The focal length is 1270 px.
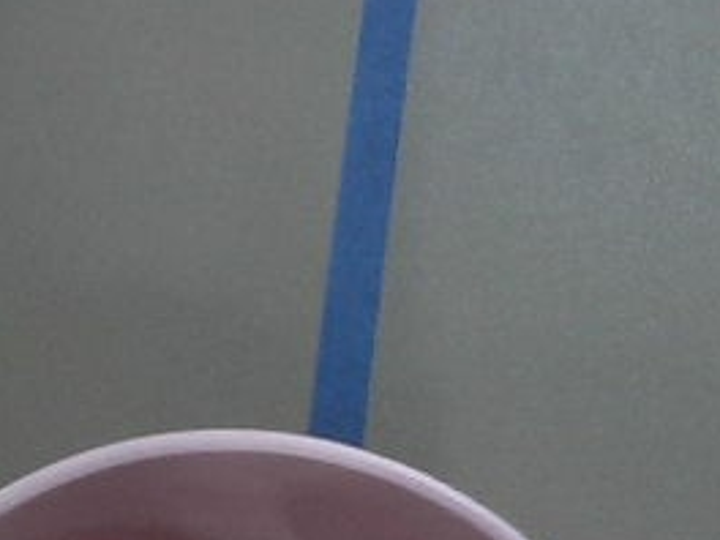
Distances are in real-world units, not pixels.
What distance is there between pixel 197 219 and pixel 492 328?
0.183ft

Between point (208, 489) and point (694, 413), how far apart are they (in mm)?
96

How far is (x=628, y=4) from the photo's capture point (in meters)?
0.246

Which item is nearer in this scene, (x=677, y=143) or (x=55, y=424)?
(x=55, y=424)

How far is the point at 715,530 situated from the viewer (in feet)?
0.743

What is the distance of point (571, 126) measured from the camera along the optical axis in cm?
23.9

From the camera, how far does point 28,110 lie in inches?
8.86

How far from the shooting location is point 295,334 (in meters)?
0.223

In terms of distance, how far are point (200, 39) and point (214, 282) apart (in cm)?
4.6

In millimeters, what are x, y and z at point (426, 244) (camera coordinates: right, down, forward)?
(12, -5, 231)

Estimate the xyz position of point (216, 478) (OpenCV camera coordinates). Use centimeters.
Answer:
(-2.0, 2.9, 17.5)

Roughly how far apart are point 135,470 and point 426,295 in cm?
7.7

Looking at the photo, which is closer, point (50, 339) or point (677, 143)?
point (50, 339)

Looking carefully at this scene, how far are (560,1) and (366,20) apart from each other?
37mm

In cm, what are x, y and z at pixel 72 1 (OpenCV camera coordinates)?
(-5.3, -5.0, 23.1)

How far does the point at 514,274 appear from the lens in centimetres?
23.2

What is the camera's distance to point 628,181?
238 millimetres

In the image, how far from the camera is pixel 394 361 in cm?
22.5

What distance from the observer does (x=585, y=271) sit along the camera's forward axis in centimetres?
23.4

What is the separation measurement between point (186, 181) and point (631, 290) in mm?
82
